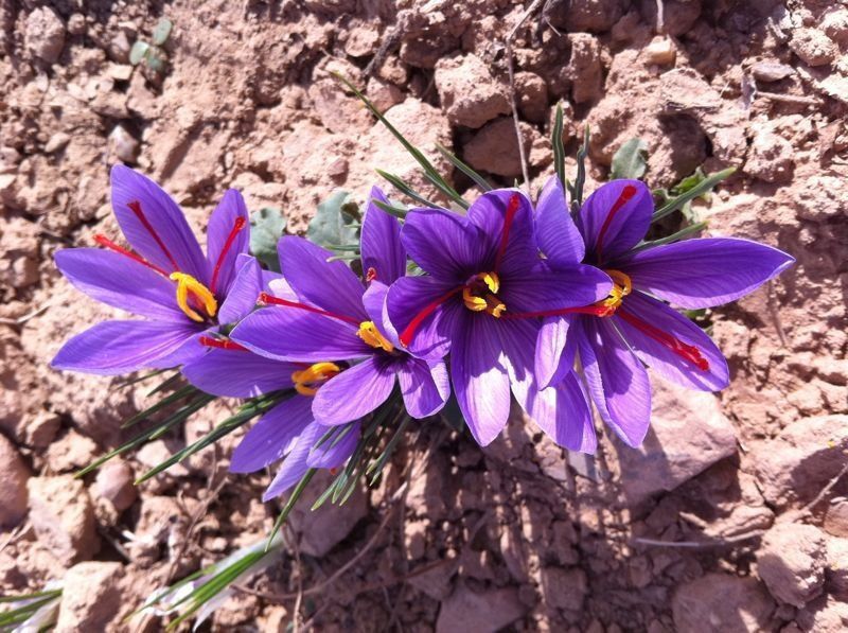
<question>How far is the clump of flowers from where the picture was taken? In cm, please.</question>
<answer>Approx. 16.1 centimetres.</answer>
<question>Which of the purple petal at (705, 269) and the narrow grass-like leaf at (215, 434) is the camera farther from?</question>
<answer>The narrow grass-like leaf.</answer>
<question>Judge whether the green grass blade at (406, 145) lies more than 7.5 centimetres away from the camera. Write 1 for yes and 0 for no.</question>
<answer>1</answer>
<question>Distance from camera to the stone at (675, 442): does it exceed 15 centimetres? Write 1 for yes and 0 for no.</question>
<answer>1</answer>
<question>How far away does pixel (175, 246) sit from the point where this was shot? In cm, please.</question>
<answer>Approx. 19.6 centimetres.</answer>
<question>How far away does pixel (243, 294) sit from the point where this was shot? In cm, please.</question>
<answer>Approx. 16.7 centimetres.</answer>
